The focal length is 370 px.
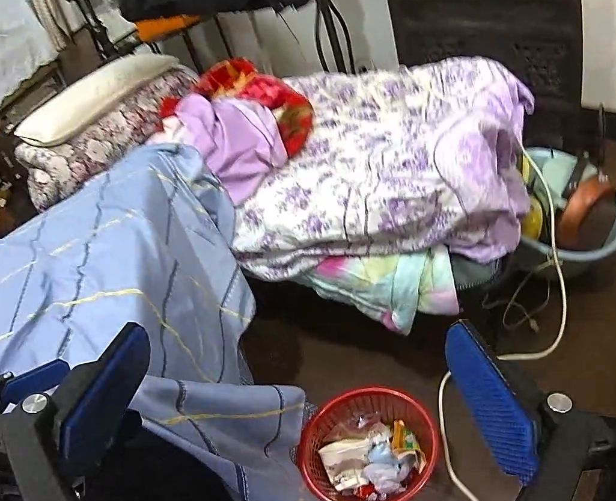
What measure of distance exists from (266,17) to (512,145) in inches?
48.48

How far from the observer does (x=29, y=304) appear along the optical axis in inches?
15.98

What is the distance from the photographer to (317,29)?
105.7 centimetres

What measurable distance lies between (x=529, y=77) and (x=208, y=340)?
1059 millimetres

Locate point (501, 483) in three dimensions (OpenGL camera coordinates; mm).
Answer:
(352, -432, -509)

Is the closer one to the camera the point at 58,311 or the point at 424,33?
the point at 58,311

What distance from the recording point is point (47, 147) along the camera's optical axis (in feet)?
3.414

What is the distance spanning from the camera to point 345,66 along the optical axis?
1.287m

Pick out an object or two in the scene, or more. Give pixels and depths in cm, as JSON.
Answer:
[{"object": "blue cloth", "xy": [106, 257], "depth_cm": 42.4}]

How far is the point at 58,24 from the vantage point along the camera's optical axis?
205.2 centimetres

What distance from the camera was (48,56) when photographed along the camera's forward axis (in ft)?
7.875

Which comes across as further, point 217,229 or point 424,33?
point 424,33

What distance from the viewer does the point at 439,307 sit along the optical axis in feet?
1.684

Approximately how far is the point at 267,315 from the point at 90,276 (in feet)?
1.909

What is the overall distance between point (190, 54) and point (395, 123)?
1372 millimetres

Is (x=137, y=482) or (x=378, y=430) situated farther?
(x=378, y=430)

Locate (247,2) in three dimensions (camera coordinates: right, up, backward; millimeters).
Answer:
(-183, 749, -928)

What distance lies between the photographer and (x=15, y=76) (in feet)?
7.279
